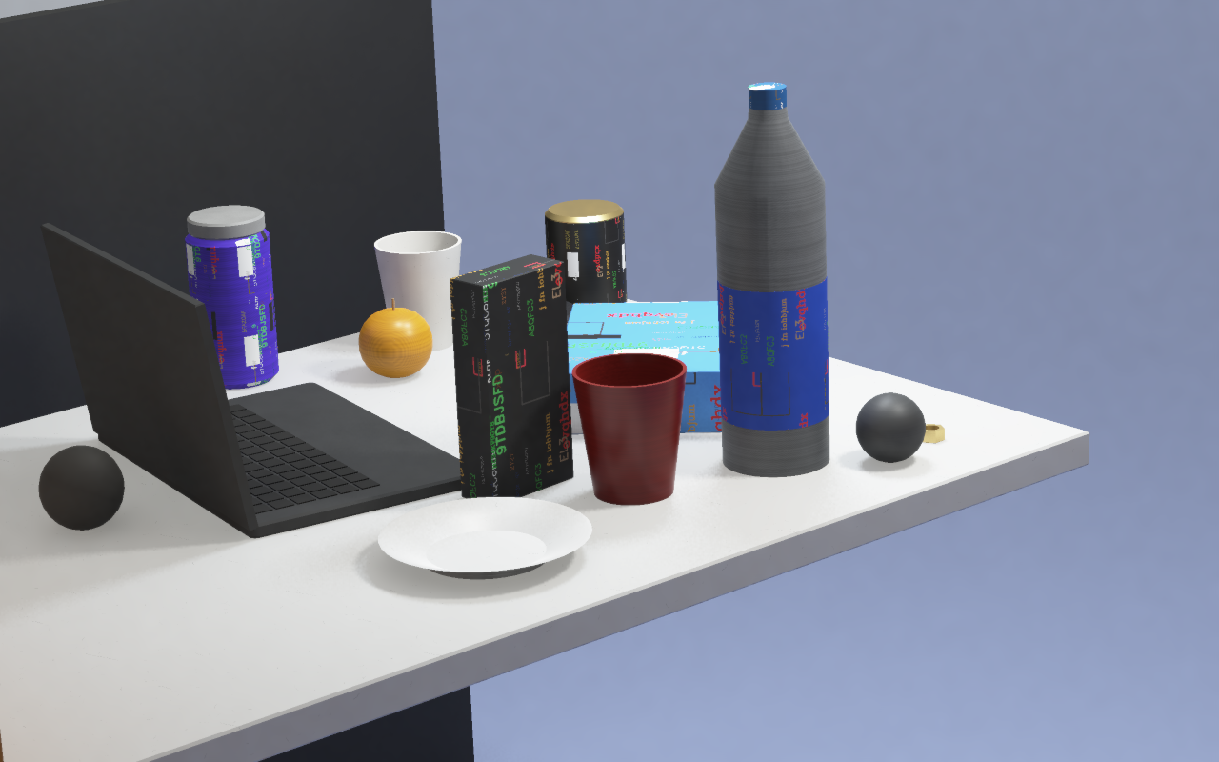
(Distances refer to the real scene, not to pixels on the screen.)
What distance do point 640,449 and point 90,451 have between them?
1.409ft

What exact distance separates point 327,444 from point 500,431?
0.205 metres

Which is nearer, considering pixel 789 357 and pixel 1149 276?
pixel 789 357

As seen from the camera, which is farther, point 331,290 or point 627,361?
point 331,290

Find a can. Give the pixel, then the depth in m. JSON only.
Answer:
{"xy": [589, 249], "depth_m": 2.943}

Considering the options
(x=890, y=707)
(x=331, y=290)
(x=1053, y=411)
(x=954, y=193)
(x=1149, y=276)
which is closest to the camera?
(x=331, y=290)

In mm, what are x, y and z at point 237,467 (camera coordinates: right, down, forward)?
(-286, 66, 2445)

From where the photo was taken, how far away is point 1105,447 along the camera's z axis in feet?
14.885

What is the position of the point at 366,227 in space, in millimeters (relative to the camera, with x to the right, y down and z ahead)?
(-247, -156, 3230)

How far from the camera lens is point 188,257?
9.255 feet

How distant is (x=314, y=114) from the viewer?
315.9cm

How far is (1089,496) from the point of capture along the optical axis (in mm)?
4343

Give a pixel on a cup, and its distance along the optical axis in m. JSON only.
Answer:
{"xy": [630, 424], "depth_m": 2.480}

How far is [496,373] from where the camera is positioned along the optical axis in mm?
2492

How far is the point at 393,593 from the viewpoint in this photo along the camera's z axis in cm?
234.8

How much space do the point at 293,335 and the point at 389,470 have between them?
64.7 centimetres

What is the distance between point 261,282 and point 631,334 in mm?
336

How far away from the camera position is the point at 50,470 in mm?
2478

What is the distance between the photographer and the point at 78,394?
3047 mm
